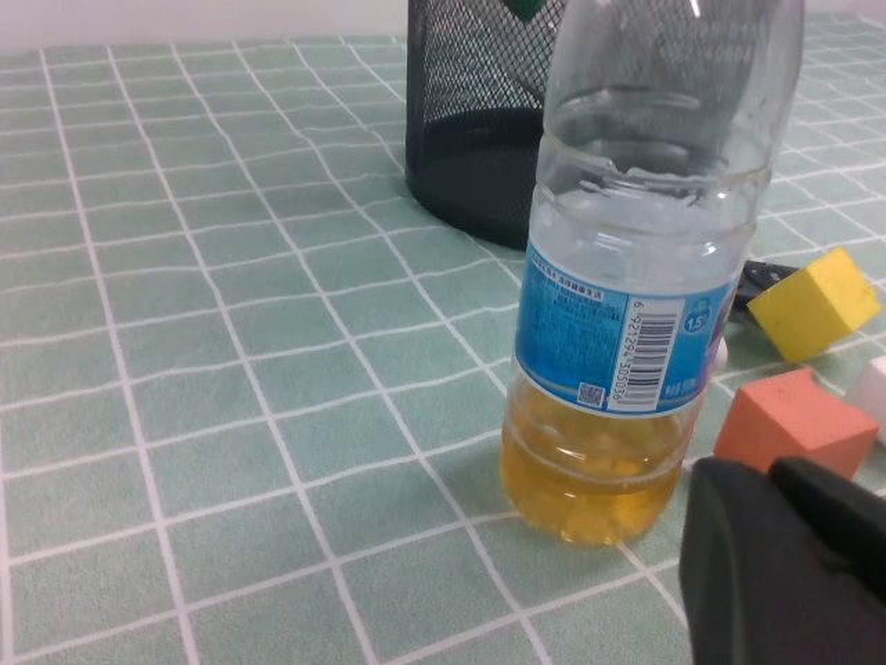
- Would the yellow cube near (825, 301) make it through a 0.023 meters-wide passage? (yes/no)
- no
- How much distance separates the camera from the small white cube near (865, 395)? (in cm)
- Looks like 34.7 centimeters.
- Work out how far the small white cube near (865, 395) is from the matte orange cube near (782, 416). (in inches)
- ~3.0 inches
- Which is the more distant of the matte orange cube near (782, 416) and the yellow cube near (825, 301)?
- The yellow cube is farther.
